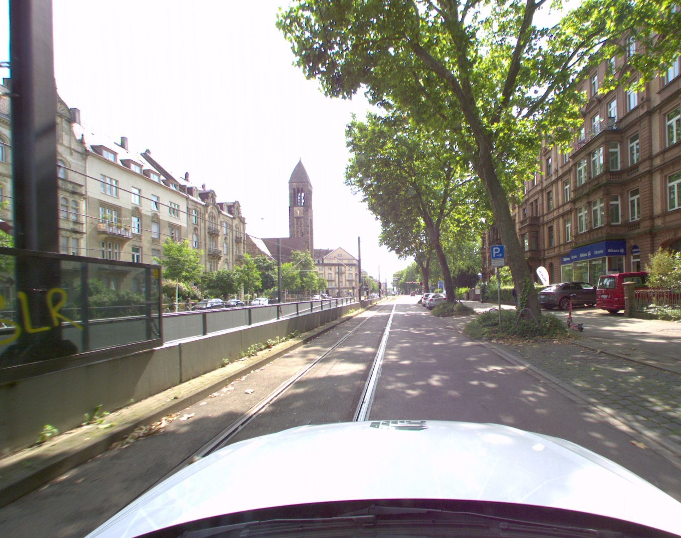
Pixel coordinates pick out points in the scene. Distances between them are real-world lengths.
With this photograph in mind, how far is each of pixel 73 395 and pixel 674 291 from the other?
19.8 metres

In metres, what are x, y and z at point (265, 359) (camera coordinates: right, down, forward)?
(-1.58, 2.00, 7.87)

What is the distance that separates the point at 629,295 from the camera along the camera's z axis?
12.9 metres

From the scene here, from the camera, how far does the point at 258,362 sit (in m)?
7.49

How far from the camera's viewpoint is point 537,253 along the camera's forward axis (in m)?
35.1

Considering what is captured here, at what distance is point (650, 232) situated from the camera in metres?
18.8

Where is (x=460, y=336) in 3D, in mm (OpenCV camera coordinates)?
(4309, 2352, 11478)

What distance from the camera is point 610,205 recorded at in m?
21.5

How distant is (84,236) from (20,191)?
39.9 meters

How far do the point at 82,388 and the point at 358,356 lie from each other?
5.18m

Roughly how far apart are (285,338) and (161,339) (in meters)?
5.66

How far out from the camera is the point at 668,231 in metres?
17.6

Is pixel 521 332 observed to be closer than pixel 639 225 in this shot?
Yes

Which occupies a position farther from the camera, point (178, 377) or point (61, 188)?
point (178, 377)

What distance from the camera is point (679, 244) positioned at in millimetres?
17570

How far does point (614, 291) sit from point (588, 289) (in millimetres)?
5647

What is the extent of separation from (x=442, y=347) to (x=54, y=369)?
7.89 m

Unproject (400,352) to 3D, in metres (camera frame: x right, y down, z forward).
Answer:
(1.57, 2.12, 8.50)

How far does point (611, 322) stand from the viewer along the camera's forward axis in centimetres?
1164

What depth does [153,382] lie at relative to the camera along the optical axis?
17.3ft

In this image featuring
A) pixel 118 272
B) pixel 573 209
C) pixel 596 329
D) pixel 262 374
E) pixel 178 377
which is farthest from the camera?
pixel 118 272

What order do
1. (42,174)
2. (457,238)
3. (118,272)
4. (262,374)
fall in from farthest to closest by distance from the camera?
(457,238) > (118,272) > (262,374) > (42,174)
